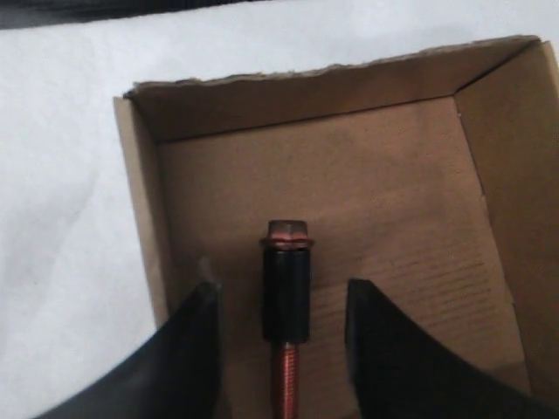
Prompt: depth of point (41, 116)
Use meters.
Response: ~0.167 m

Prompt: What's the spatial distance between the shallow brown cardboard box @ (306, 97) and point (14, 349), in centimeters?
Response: ~14.0 cm

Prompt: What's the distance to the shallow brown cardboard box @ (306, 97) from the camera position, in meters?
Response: ~0.162 m

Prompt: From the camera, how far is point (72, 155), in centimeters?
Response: ~16.7 cm

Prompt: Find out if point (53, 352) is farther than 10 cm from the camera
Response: Yep

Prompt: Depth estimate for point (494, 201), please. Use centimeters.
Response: ~19.0 cm

